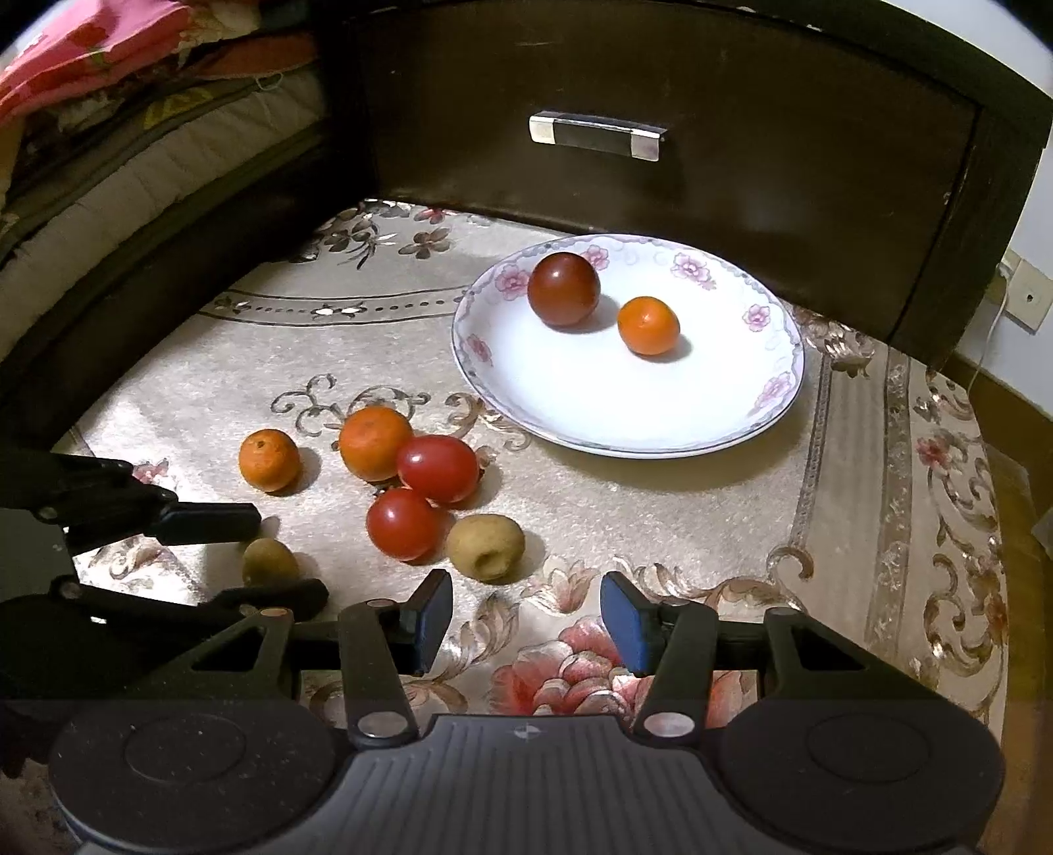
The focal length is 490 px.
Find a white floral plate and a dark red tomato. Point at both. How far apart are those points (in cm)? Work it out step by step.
White floral plate: at (592, 408), depth ~ 23.3 cm
Dark red tomato: at (564, 289), depth ~ 24.6 cm
Offset across the image ~ 6.6 cm
Depth offset = 24.6 - 23.3 = 1.3 cm
Straight-line distance = sqrt(offset across the image**2 + depth offset**2) = sqrt(6.6**2 + 1.3**2) = 6.7 cm
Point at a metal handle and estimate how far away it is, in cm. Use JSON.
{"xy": [595, 137], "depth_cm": 25.2}
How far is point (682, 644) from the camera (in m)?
0.08
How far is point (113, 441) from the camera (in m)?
0.23
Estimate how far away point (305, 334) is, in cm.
28.8
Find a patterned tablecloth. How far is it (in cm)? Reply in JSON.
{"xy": [855, 526], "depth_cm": 18.9}
